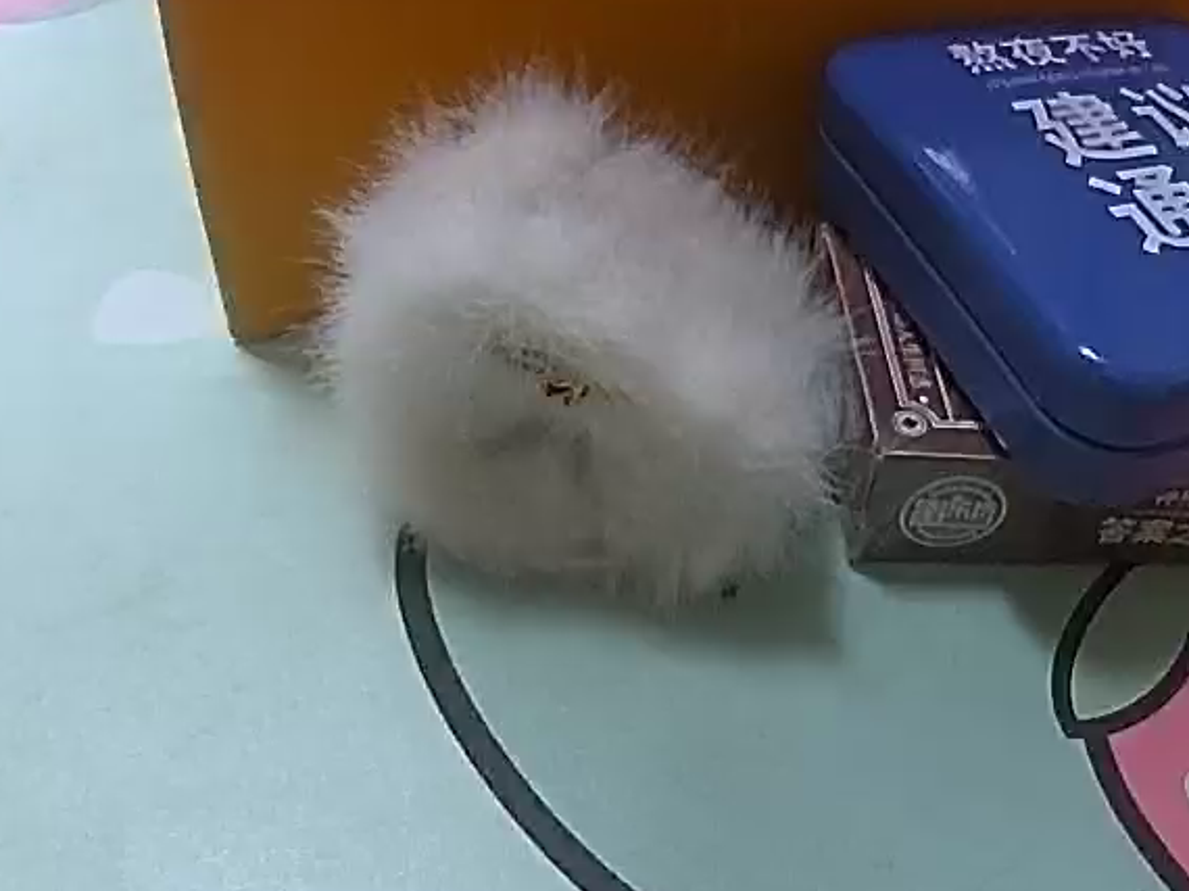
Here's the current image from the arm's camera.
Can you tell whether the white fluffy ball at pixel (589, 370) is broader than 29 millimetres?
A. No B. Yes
B
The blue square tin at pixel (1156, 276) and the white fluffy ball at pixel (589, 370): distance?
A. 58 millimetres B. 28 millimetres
A
